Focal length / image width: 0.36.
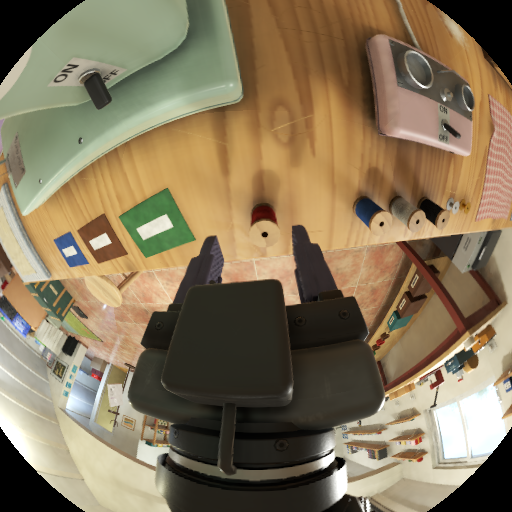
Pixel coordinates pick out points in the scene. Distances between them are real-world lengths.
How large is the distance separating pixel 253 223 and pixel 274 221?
2.1cm

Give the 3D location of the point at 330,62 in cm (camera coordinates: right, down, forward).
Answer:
(7.7, -20.0, 10.5)

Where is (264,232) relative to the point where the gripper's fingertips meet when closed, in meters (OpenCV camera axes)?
(0.009, -0.014, 0.033)

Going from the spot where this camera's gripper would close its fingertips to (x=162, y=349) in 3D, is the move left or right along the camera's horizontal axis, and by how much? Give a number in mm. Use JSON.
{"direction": "left", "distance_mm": 39}

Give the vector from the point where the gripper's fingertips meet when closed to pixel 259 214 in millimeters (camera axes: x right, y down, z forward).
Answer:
(4, -33, 31)

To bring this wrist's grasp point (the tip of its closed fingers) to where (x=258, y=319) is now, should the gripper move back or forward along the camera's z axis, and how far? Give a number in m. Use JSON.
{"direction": "back", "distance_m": 0.113}

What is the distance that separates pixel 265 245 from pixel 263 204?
0.052 metres

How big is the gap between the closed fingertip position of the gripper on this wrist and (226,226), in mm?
85

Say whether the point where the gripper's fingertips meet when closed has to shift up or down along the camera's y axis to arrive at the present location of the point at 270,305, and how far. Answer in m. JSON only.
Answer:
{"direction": "down", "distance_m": 0.023}

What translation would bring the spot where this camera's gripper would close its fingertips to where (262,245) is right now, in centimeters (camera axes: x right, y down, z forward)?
(0.7, 0.0, 3.0)

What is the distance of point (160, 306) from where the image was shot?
5.214ft

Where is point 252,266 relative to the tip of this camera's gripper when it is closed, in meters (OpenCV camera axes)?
(-0.024, 0.082, 1.105)

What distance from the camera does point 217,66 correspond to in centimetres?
7.5

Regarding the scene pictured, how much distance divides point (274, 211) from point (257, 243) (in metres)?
0.051

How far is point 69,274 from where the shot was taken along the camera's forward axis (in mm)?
298

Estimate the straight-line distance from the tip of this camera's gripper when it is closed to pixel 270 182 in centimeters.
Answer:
8.2

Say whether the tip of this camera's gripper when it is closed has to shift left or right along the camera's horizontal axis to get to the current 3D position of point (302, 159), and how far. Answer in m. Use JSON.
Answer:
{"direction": "right", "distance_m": 0.050}

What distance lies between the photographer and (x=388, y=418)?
4.861 feet

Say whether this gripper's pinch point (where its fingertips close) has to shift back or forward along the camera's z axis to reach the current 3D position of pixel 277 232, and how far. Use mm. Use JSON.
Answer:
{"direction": "forward", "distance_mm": 21}
